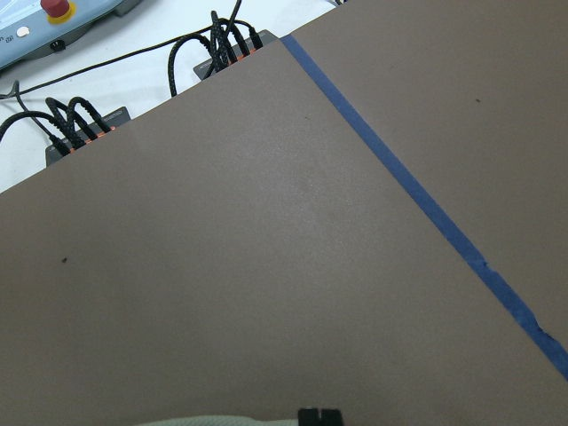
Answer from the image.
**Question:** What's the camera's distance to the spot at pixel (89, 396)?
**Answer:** 232 millimetres

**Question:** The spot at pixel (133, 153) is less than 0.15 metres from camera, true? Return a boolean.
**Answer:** false

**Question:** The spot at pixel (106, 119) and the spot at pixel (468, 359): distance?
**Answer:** 396 millimetres

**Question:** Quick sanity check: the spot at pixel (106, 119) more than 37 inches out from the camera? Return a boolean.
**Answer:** false

